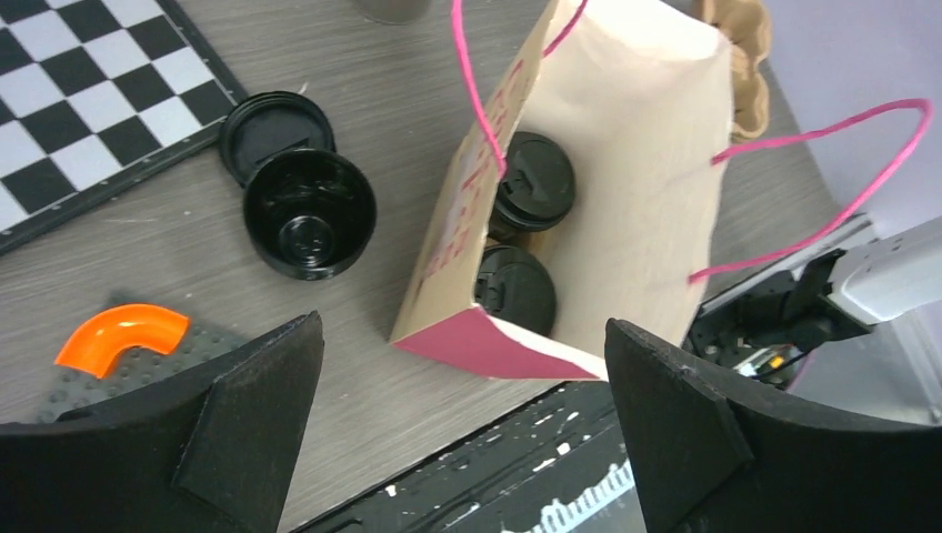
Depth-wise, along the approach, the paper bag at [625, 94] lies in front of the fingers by 240 millimetres.
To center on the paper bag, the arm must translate right.
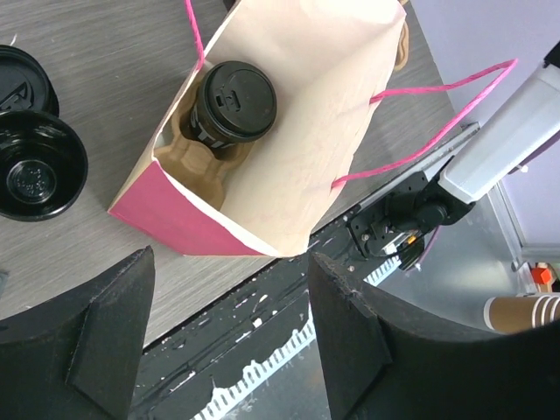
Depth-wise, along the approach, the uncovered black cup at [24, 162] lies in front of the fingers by 198 millimetres.
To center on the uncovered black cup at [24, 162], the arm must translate left.
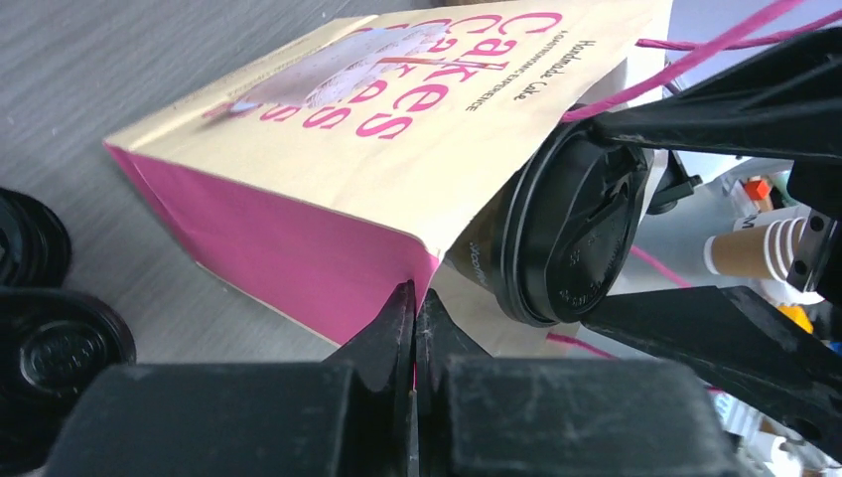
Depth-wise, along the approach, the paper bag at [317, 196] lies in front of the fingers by 24 millimetres.
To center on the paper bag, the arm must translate left.
